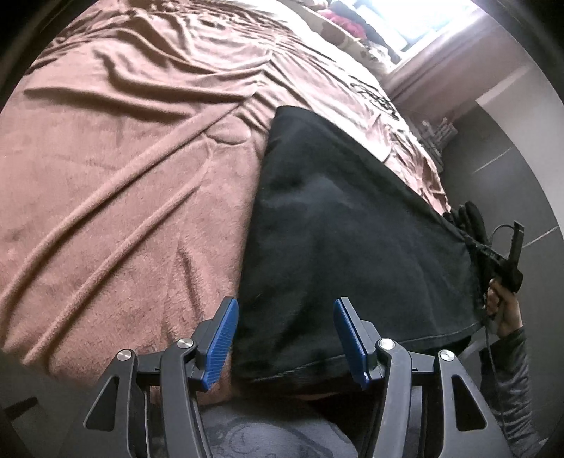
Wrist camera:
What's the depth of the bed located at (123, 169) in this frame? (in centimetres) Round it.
11 cm

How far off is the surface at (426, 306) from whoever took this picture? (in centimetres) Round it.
17 cm

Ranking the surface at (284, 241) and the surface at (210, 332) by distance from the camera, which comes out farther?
the surface at (284, 241)

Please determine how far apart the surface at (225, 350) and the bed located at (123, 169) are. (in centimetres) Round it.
13 cm

